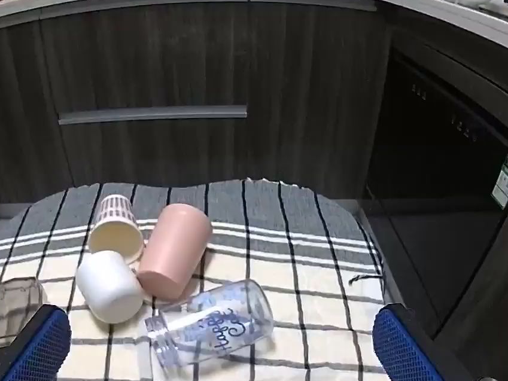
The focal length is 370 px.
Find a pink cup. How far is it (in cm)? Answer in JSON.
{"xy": [177, 243], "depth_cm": 43.8}
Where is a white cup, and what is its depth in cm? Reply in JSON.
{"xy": [110, 289], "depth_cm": 38.2}
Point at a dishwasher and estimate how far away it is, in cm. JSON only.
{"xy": [453, 138], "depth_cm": 64.8}
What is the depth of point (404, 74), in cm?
83.9
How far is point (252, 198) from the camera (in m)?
0.606
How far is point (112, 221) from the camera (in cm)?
45.7
